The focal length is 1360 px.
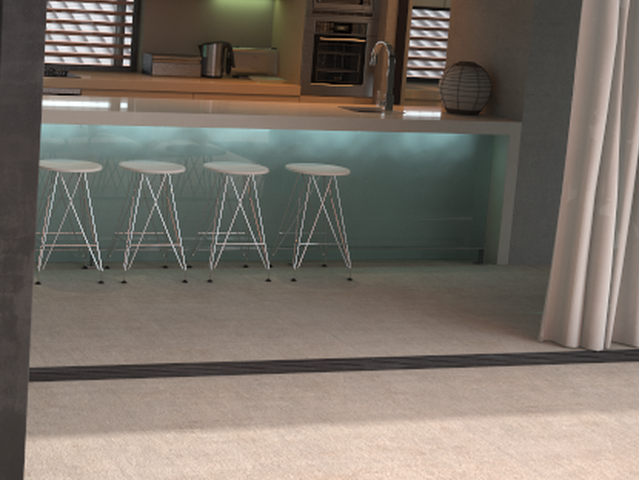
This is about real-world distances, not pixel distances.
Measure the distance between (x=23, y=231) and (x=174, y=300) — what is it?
11.4ft

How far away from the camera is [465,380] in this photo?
6.21m

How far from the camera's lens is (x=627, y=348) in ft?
22.9

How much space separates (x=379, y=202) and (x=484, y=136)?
2.64ft

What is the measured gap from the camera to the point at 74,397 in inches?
214

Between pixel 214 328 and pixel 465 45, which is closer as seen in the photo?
pixel 214 328

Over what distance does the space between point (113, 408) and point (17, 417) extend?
1.65m

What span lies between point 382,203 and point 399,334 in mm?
1818

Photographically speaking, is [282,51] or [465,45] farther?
[282,51]

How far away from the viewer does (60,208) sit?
7663 millimetres

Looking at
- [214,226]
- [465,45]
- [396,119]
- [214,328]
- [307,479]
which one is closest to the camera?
[307,479]

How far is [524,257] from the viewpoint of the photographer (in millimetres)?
8799

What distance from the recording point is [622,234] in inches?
269

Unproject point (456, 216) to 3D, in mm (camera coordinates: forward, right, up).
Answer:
(8738, 850, 155)

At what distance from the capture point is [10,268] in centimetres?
362

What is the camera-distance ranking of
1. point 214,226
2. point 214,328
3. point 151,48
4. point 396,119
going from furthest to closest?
point 151,48, point 396,119, point 214,226, point 214,328

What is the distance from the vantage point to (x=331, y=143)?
27.2 ft

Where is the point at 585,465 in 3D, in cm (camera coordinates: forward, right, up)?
(527, 97, -83)

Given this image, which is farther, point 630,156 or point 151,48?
point 151,48

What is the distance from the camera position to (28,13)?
3.50 meters

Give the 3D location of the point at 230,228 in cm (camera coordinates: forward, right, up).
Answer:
(760, -50, 6)

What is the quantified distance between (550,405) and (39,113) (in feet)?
10.3

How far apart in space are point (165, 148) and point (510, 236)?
2301mm
